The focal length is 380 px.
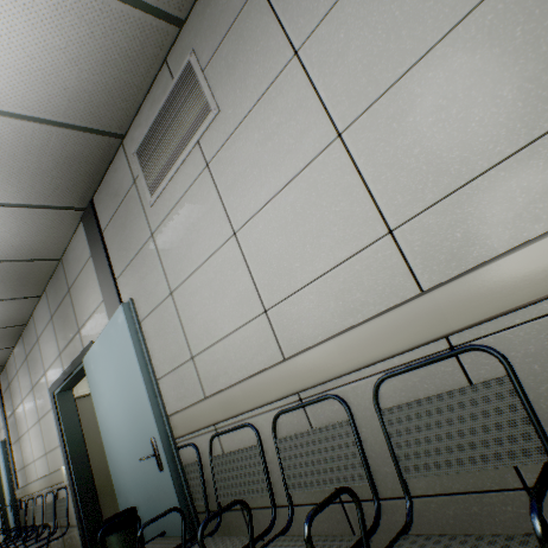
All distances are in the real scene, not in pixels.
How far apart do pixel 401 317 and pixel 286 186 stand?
2.77 feet

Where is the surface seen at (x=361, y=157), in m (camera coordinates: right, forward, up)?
(0.36, 1.60, 0.48)

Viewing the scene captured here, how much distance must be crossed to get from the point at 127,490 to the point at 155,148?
2776 millimetres

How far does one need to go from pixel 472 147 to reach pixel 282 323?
113 cm

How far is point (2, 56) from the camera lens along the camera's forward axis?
2100 mm

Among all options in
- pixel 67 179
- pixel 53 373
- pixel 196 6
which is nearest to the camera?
pixel 196 6

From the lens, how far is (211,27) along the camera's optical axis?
2.20m

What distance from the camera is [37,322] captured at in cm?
517

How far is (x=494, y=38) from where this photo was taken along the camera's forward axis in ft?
4.10

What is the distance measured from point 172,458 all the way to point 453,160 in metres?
2.36

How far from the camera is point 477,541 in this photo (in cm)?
110

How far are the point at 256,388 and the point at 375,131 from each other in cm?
140

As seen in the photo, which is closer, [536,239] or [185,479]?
[536,239]

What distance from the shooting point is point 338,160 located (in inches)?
65.9

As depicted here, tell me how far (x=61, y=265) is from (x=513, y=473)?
452cm

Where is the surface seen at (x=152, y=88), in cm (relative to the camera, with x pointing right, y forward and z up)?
(-87, 269, 132)

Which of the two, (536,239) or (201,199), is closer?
(536,239)

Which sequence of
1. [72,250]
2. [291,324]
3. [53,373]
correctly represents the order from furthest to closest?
[53,373], [72,250], [291,324]

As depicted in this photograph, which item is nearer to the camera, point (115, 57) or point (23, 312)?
point (115, 57)

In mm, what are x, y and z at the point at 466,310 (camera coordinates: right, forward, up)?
(652, 1310, -124)

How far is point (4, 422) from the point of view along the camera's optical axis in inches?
283

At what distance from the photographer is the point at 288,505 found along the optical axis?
1.83 meters

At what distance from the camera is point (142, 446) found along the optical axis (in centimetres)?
275
